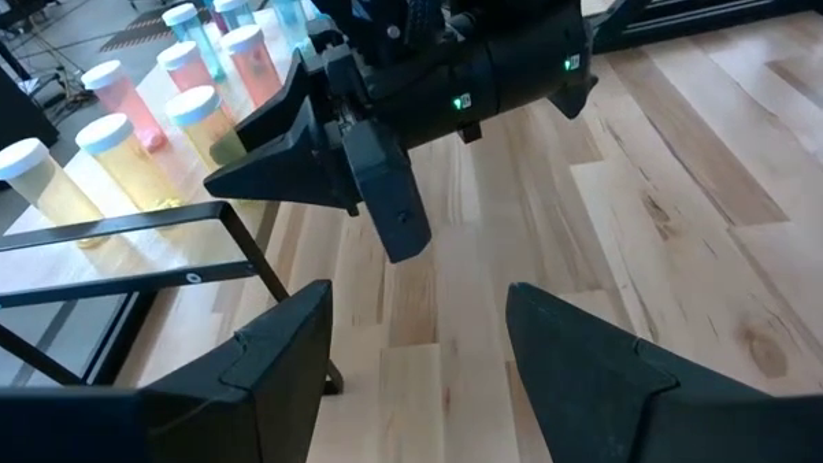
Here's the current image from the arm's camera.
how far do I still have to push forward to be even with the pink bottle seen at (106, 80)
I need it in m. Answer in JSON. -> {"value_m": 0.205}
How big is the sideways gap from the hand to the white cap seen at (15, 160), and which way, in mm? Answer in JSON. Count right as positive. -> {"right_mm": -196}
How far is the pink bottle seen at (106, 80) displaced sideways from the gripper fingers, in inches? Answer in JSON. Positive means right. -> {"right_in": -7.7}
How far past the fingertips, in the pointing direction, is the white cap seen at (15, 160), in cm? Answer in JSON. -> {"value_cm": 12.0}
